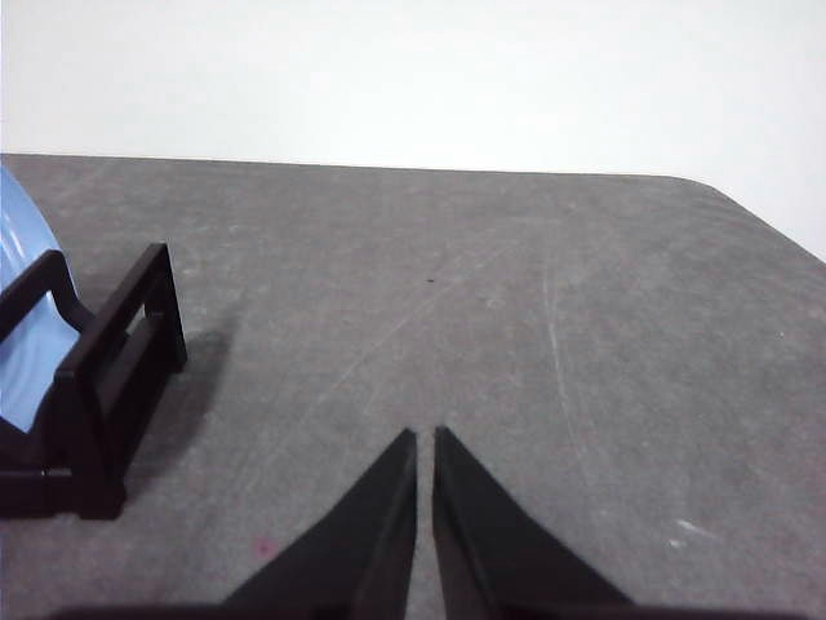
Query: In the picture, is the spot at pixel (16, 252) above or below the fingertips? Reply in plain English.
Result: The spot at pixel (16, 252) appears above the fingertips in the picture.
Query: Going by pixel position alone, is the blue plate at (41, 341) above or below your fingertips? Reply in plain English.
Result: In the frame, the blue plate at (41, 341) is above the fingertips.
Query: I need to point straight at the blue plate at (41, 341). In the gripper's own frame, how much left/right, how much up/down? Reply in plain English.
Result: To line the gripper up with the blue plate at (41, 341) in its own frame, it should move 19.6cm left and 5.2cm down.
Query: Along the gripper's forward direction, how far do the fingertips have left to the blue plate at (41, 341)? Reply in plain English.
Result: Only counting the approach direction, the blue plate is forward of the fingertip plane by 17.0cm.
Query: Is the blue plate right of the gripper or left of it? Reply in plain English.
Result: To center on the blue plate, the arm must translate left.
